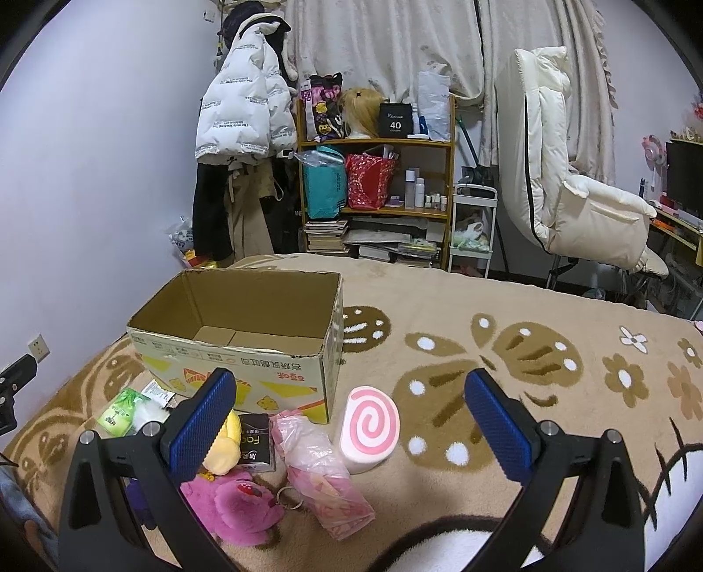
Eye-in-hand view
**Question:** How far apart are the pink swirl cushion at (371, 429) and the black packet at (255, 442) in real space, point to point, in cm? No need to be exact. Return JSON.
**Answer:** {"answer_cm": 12}

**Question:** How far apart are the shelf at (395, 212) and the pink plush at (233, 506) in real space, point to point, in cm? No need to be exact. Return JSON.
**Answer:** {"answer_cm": 119}

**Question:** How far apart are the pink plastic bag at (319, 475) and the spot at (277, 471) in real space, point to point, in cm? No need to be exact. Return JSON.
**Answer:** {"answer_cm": 6}

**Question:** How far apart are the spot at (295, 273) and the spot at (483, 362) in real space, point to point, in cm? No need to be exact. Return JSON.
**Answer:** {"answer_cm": 29}

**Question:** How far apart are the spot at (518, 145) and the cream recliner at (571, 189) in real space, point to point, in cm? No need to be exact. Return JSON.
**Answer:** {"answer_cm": 24}

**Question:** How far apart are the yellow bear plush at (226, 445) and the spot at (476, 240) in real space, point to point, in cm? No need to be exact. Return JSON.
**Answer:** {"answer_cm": 119}

